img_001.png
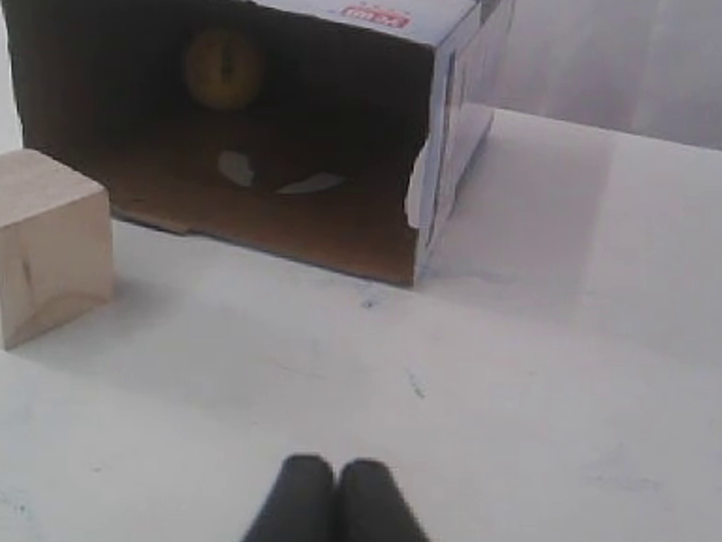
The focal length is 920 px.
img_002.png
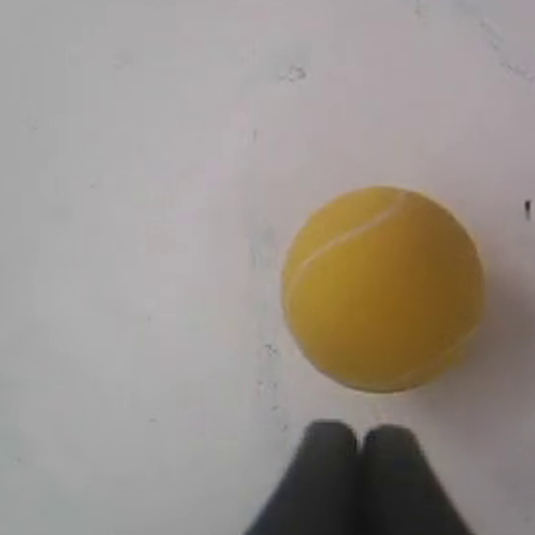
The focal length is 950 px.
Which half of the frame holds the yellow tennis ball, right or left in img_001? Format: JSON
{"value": "left"}
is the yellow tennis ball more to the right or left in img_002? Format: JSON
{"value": "right"}
